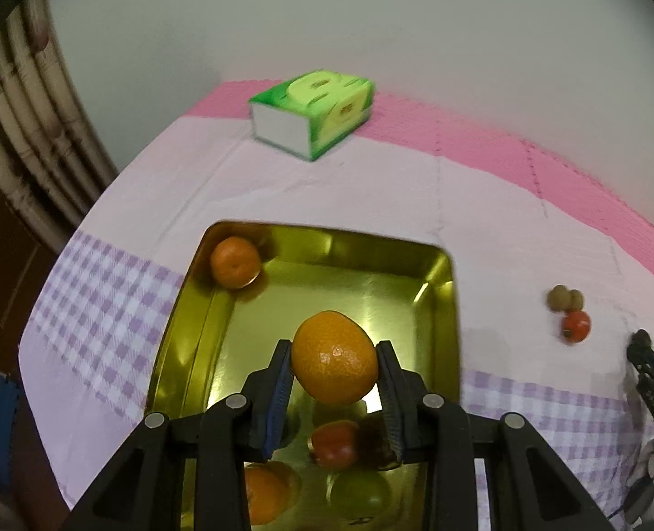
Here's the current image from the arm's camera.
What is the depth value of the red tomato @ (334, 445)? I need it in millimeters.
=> 134
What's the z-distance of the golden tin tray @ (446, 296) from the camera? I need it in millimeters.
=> 175
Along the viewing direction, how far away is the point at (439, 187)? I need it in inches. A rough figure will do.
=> 11
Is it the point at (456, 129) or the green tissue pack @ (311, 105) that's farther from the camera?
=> point at (456, 129)
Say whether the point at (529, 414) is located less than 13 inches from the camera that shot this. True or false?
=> true
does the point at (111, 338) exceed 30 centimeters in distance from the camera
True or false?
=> false
